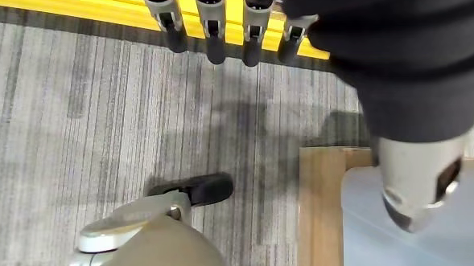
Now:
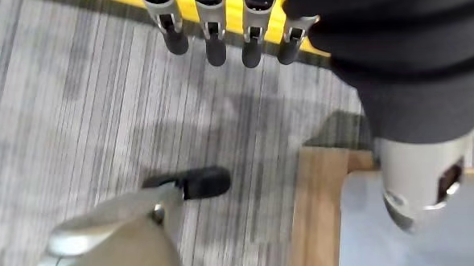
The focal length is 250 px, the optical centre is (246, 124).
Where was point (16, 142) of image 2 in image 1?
[26, 162]
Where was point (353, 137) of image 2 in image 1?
[353, 136]
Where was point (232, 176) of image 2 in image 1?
[235, 181]
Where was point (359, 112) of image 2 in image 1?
[357, 111]
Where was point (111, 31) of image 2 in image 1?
[109, 52]
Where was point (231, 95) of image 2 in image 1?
[228, 102]
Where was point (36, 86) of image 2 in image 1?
[42, 107]
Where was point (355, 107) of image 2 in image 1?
[353, 106]
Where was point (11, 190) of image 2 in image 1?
[24, 207]
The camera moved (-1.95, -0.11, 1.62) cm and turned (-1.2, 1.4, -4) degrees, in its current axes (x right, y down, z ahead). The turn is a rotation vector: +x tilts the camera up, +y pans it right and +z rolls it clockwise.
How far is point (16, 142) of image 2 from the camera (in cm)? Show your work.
Match in image 1: (26, 162)
Lens distortion: small
Without the rotation = (26, 162) rotated by (1.2, -1.4, 4) degrees = (13, 142)
Parallax in x = 13 - 16 = -3 px, too small to triangulate
Depth by eye ~ 50.5 cm
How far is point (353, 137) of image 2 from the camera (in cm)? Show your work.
Match in image 1: (353, 136)
Lens distortion: small
Without the rotation = (353, 136) rotated by (1.2, -1.4, 4) degrees = (345, 138)
Parallax in x = 345 - 353 = -8 px, too small to triangulate
Depth by eye ~ 66.1 cm
